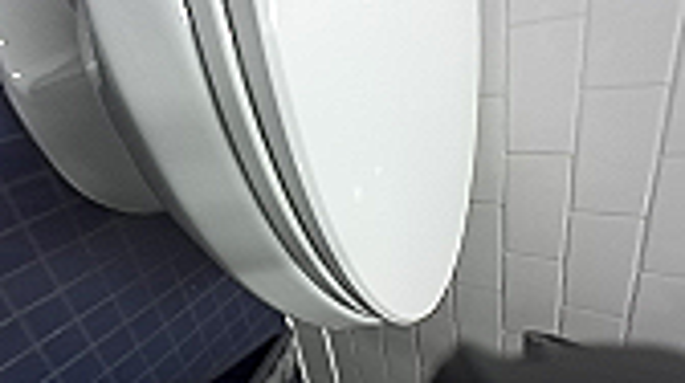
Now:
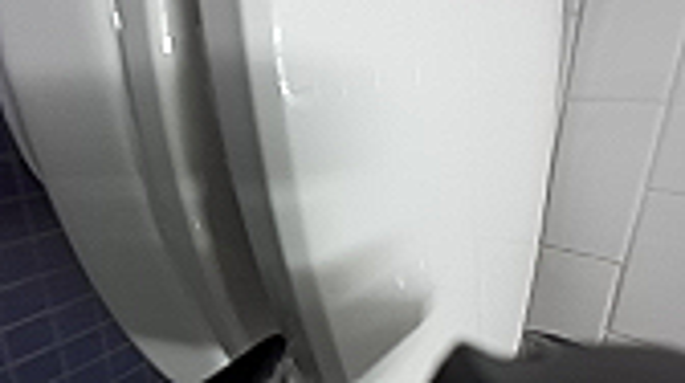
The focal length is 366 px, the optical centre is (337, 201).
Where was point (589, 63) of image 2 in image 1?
out of view
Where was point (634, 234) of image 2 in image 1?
[578, 129]
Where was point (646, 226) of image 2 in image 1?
[586, 120]
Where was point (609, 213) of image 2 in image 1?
[557, 116]
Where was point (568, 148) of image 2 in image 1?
[517, 68]
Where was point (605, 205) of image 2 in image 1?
[553, 110]
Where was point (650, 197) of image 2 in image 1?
[586, 96]
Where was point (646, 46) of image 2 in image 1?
out of view
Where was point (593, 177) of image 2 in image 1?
[540, 88]
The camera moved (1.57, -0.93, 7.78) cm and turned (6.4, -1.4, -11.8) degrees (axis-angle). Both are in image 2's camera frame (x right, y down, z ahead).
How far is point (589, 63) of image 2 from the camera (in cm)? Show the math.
Match in image 1: out of view, so can't triangulate
Depth ≈ 36.1 cm
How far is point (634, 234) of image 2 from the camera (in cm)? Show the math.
Match in image 1: (578, 129)
Lens distortion: small
With the camera's turn undone = (578, 129) rotated by (-6.4, 1.4, 11.8) degrees = (595, 221)
Shift in x = 595 − 634 = -39 px
Pixels from centre = 595 − 337 = 258 px
Depth = (focal length × move right − pixels from centre × move ahead) / shift = (366 × 1.57 − 258 × 7.78) / (-39) = (574.62 − 2007.24) / (-39) = -1432.62 / (-39) = 36.7 cm
